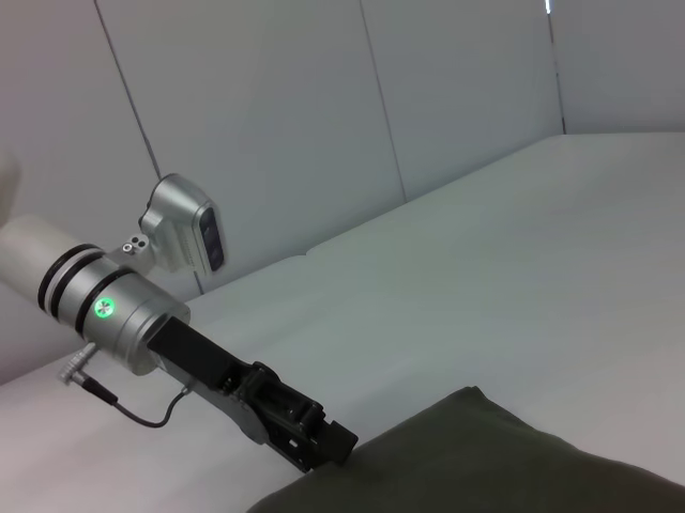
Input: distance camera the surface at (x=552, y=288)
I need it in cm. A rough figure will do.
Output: roughly 66 cm
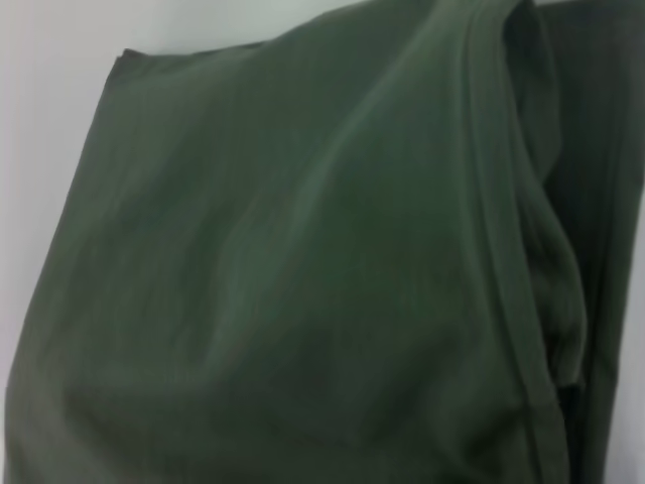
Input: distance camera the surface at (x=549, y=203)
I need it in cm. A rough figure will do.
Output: roughly 22 cm
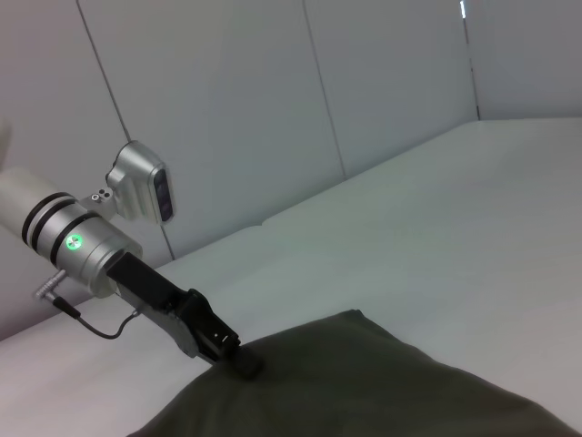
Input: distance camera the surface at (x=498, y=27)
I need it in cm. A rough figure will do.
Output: roughly 112 cm
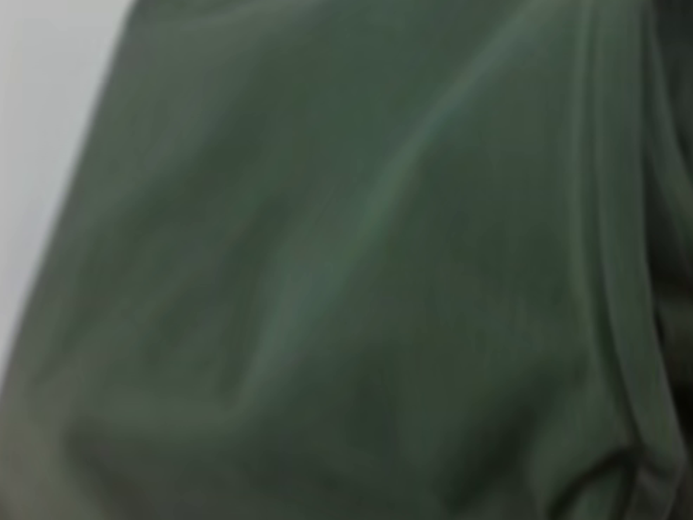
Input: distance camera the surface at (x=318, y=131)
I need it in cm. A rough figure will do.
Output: roughly 32 cm
